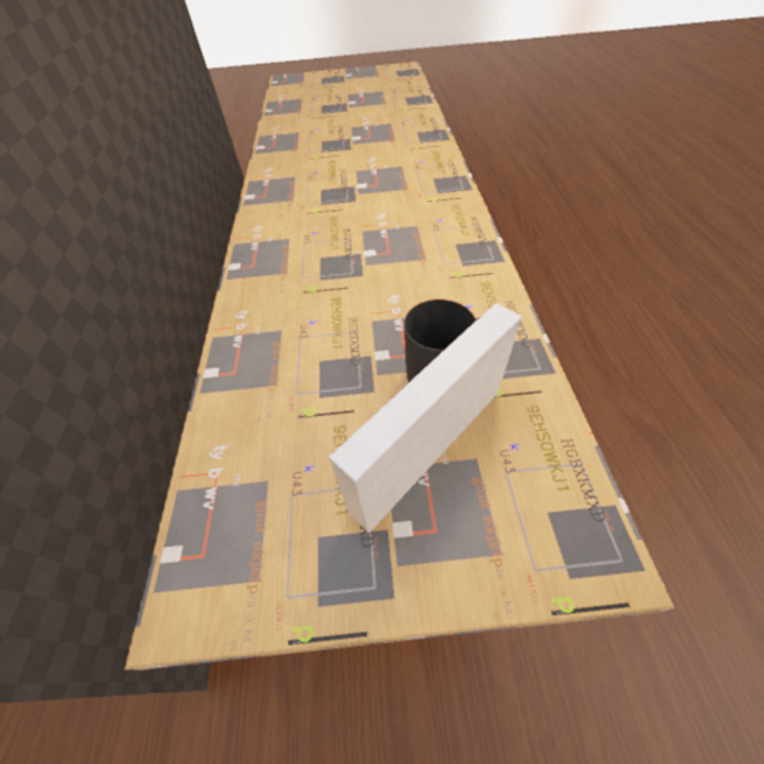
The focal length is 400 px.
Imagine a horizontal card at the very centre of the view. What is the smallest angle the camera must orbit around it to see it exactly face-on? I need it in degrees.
37
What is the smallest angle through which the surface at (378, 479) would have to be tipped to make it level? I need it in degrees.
90
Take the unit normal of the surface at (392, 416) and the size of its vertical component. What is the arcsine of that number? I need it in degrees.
90
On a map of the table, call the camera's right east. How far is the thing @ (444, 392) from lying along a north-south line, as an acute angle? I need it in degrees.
47
